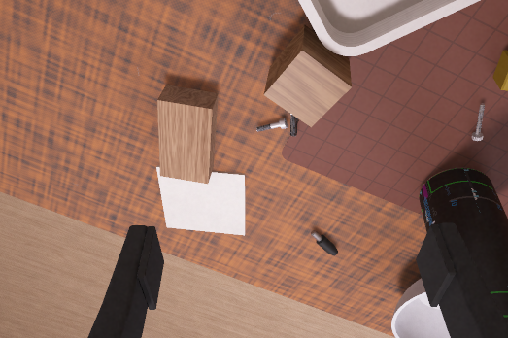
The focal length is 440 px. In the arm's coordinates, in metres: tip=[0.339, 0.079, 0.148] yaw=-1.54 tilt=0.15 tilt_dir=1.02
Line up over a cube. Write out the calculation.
Cube: pixel (308, 78)
Where the gripper would land: (309, 14)
Gap right in the picture ≈ 0.002 m
Gap up in the picture ≈ -0.023 m
Picture right, in the arm's axes = (cos(yaw), sin(yaw)) = (cos(-1.54), sin(-1.54)) = (0.031, -1.000)
Picture up, in the arm's axes = (-sin(yaw), cos(yaw)) = (1.000, 0.031)
Move = gap right · picture right + gap up · picture up = 0.002 · (0.031, -1.000) + (-0.023) · (1.000, 0.031) = (-0.023, -0.003) m
Target = tip + move = (0.339, 0.079) + (-0.023, -0.003) = (0.316, 0.076) m
Length of the move = √((-0.023)² + (-0.003)²) = 0.023 m
Lined up to begin with (within 0.02 m)? 0.023 ≥ 0.02, so no
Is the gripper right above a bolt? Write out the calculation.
Bolt: pixel (293, 125)
Where the gripper would land: (309, 14)
Gap right in the picture ≈ -0.005 m
Gap up in the picture ≈ -0.078 m
Picture right, in the arm's axes = (cos(yaw), sin(yaw)) = (cos(-1.54), sin(-1.54)) = (0.031, -1.000)
Picture up, in the arm's axes = (-sin(yaw), cos(yaw)) = (1.000, 0.031)
Move = gap right · picture right + gap up · picture up = -0.005 · (0.031, -1.000) + (-0.078) · (1.000, 0.031) = (-0.078, 0.003) m
Target = tip + move = (0.339, 0.079) + (-0.078, 0.003) = (0.261, 0.082) m
Length of the move = √((-0.078)² + 0.003²) = 0.078 m
Lined up (within 0.02 m)? 0.078 ≥ 0.02, so no
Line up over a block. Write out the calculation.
Block: pixel (186, 133)
Where the gripper would land: (309, 14)
Gap right in the picture ≈ -0.080 m
Gap up in the picture ≈ -0.081 m
Picture right, in the arm's axes = (cos(yaw), sin(yaw)) = (cos(-1.54), sin(-1.54)) = (0.031, -1.000)
Picture up, in the arm's axes = (-sin(yaw), cos(yaw)) = (1.000, 0.031)
Move = gap right · picture right + gap up · picture up = -0.080 · (0.031, -1.000) + (-0.081) · (1.000, 0.031) = (-0.083, 0.077) m
Target = tip + move = (0.339, 0.079) + (-0.083, 0.077) = (0.256, 0.156) m
Length of the move = √((-0.083)² + 0.077²) = 0.113 m
Lined up to begin with (within 0.02 m)? 0.113 ≥ 0.02, so no
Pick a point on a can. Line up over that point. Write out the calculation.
Can: pixel (493, 256)
Where the gripper would land: (309, 14)
Gap right in the picture ≈ 0.118 m
Gap up in the picture ≈ -0.106 m
Picture right, in the arm's axes = (cos(yaw), sin(yaw)) = (cos(-1.54), sin(-1.54)) = (0.031, -1.000)
Picture up, in the arm's axes = (-sin(yaw), cos(yaw)) = (1.000, 0.031)
Move = gap right · picture right + gap up · picture up = 0.118 · (0.031, -1.000) + (-0.106) · (1.000, 0.031) = (-0.102, -0.121) m
Target = tip + move = (0.339, 0.079) + (-0.102, -0.121) = (0.237, -0.042) m
Length of the move = √((-0.102)² + (-0.121)²) = 0.158 m
Lined up to begin with (within 0.02 m)? 0.158 ≥ 0.02, so no
